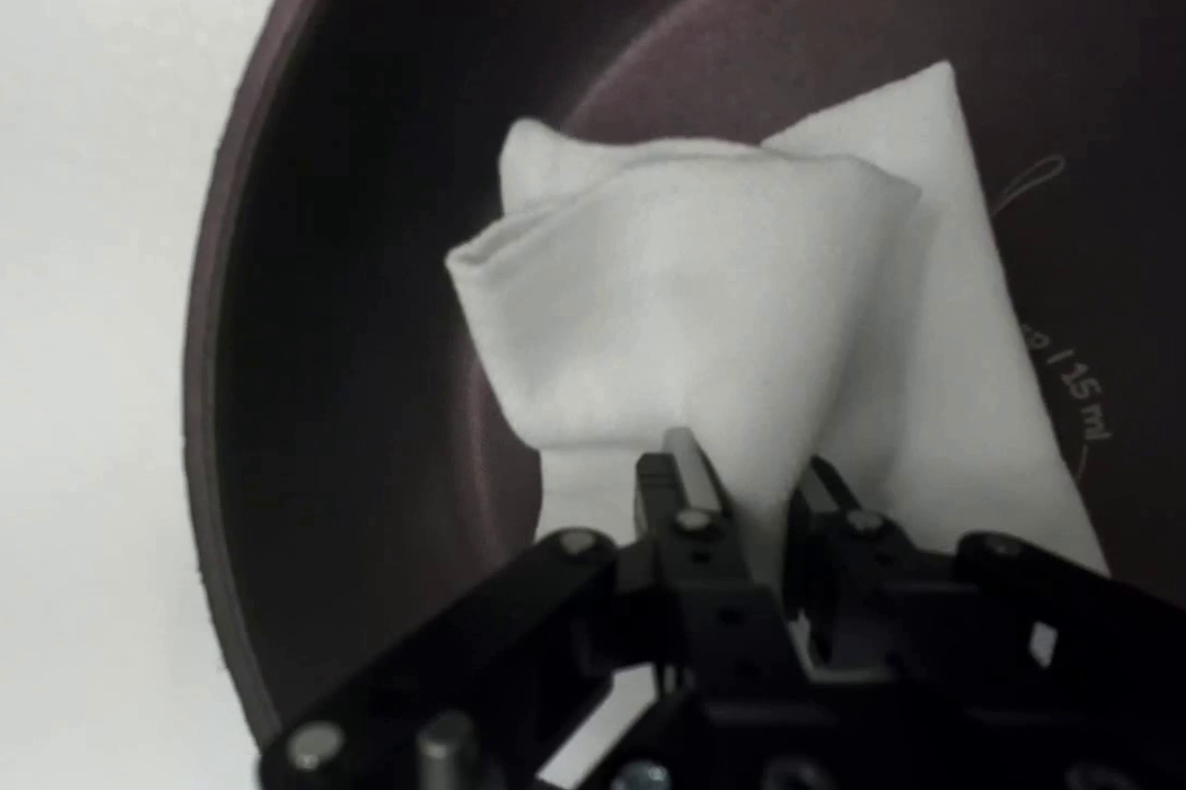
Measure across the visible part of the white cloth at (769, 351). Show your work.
Actual span ≈ 10.6 cm
Opposite edges: (495, 389), (1014, 318)
Apparent span = √((1014 − 495)² + (389 − 318)²) = 524 px
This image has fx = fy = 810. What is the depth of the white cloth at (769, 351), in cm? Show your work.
Depth = focal length × actual span ÷ apparent span = 810 × 10.6 ÷ 524 = 16.4 cm
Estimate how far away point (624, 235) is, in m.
0.16
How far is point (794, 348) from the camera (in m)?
0.15
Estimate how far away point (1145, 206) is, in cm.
16.9
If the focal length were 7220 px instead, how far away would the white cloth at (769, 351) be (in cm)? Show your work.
Depth = focal length × actual span ÷ apparent span = 7220 × 10.6 ÷ 524 = 146.1 cm
